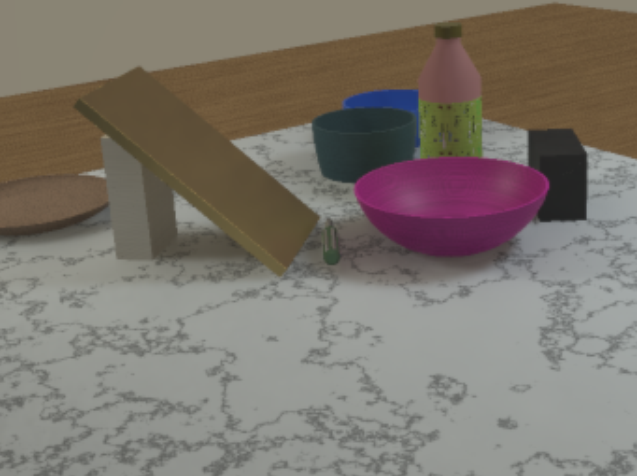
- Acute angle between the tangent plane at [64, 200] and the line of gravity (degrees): 90
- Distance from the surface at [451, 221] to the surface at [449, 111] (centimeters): 20.8
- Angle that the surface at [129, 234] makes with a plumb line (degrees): 0
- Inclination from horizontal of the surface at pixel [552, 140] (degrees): 0
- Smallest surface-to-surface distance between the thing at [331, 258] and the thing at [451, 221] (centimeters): 3.7
